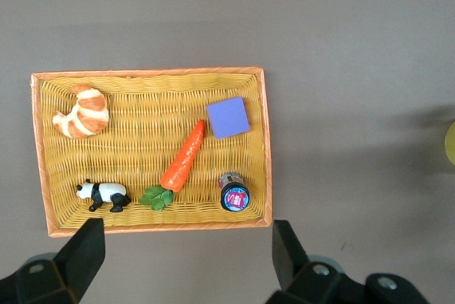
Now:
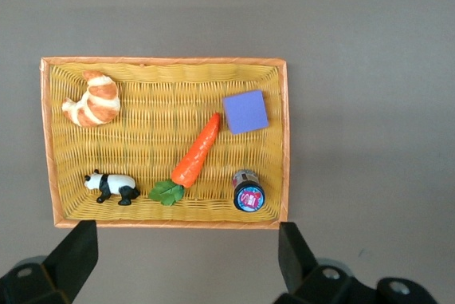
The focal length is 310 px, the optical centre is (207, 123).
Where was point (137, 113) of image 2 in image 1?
[125, 123]
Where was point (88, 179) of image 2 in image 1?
[79, 188]
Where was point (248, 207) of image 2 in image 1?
[234, 207]
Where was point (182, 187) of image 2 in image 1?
[171, 191]
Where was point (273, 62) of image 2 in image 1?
[251, 70]
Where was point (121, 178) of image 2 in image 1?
[112, 186]
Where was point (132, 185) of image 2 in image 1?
[123, 192]
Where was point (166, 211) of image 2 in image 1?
[157, 215]
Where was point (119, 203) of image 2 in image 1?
[111, 210]
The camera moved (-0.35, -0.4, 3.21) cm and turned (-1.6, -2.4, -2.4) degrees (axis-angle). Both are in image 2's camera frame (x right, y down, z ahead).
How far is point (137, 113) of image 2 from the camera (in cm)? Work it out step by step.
Match in image 1: (125, 123)
Lens distortion: small
Corrected for the turn = (125, 123) rotated by (1.6, 2.4, 2.4) degrees = (139, 111)
Disparity in x = 139 - 137 = 2 px, too small to triangulate
Depth: about 55.4 cm
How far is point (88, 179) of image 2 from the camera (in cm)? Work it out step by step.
Match in image 1: (79, 188)
Lens distortion: small
Corrected for the turn = (79, 188) rotated by (1.6, 2.4, 2.4) degrees = (92, 173)
Disparity in y = 173 - 179 = -6 px, too small to triangulate
Depth: about 54.5 cm
